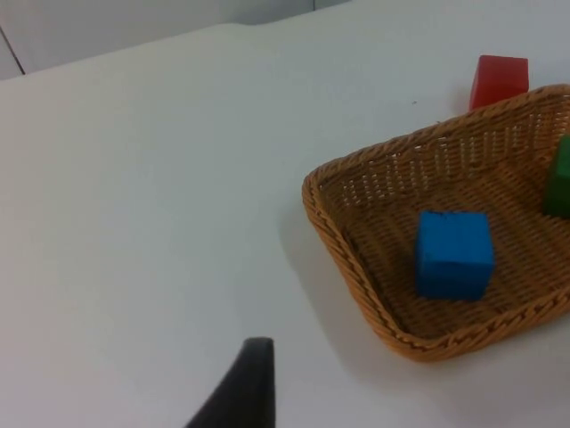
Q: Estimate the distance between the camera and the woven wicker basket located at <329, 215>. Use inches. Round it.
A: Around 17 inches
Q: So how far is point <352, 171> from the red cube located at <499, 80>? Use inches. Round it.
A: Around 8 inches
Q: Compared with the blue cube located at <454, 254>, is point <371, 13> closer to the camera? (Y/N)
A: N
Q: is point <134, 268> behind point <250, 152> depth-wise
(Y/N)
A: N
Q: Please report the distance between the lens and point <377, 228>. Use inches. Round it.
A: Around 19 inches
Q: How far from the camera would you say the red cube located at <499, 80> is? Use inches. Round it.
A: Around 21 inches
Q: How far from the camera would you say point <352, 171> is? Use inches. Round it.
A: Around 19 inches
